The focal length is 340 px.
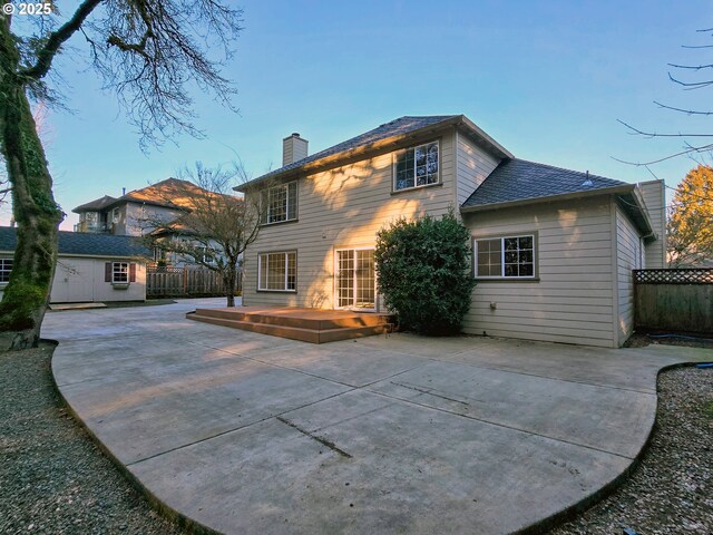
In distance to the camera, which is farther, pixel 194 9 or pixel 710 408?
pixel 194 9

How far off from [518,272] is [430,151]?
369cm

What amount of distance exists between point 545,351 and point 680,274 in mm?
4804

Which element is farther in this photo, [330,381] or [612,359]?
[612,359]

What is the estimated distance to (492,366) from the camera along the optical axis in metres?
5.19

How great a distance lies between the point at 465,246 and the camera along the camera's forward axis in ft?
25.1

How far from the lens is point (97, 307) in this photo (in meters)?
15.1

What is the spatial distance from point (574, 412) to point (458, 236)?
4.74 meters

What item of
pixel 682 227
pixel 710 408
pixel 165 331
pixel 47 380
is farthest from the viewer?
pixel 682 227

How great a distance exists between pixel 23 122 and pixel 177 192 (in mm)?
6958

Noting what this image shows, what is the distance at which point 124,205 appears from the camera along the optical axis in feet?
89.9

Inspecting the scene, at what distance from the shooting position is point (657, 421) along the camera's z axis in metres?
3.22

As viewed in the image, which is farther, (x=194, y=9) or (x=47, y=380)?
(x=194, y=9)

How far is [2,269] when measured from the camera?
48.2ft

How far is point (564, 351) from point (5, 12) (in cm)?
1099

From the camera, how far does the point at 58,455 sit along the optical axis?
2623 mm

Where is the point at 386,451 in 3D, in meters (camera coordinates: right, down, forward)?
(0.22, 1.39, 2.55)

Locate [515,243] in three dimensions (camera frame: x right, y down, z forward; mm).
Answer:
(3634, -548, 7773)

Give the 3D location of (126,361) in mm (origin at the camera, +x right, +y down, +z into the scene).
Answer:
(-3649, 1493, 5387)

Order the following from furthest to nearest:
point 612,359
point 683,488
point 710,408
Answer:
point 612,359, point 710,408, point 683,488

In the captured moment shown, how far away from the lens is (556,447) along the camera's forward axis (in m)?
2.62

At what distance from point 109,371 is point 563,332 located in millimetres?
8135

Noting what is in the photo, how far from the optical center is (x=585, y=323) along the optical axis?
6.86m
